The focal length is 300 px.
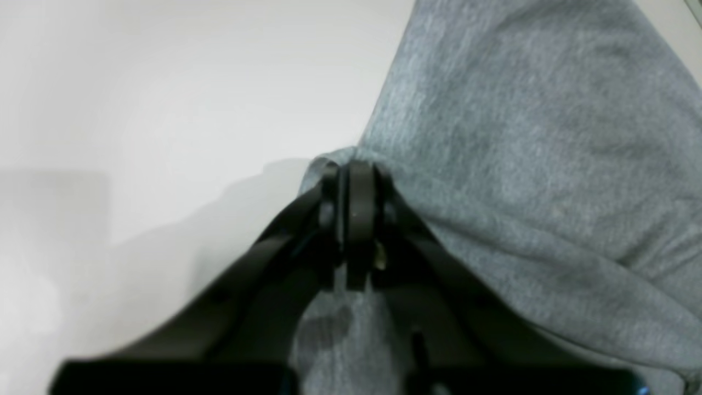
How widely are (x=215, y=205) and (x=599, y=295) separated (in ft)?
0.761

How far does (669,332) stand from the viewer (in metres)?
0.205

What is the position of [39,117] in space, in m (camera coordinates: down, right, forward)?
(-0.032, -0.122, 0.112)

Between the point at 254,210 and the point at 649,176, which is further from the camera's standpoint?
the point at 649,176

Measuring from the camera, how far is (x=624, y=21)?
218mm

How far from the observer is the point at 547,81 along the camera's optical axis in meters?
0.196

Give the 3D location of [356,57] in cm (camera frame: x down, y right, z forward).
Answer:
(-7.4, 0.0, 15.4)

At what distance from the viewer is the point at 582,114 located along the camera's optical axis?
0.674 ft

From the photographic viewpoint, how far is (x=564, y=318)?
0.602 feet

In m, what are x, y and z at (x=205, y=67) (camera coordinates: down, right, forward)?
(-0.059, -0.067, 0.131)

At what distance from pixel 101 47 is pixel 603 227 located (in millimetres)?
305

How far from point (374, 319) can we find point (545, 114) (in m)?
0.171

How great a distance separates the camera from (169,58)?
12.7 cm

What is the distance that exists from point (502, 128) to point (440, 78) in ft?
0.170

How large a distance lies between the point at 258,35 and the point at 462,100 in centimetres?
11.6

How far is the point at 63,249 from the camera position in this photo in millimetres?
113

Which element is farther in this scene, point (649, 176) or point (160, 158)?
point (649, 176)

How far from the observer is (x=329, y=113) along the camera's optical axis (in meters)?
0.149

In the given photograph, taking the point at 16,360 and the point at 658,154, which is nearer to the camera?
the point at 16,360

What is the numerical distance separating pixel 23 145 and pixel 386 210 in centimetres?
13.9

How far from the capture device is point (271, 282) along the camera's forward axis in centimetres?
7.0
